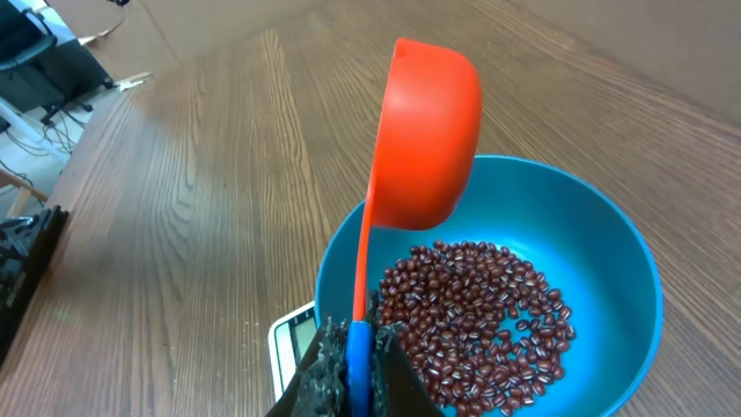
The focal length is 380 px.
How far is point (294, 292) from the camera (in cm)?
34.2
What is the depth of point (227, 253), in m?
0.400
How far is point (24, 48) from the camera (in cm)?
311.0
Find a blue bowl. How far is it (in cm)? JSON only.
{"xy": [602, 242], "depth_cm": 20.4}
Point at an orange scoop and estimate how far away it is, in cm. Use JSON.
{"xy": [431, 132], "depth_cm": 10.4}
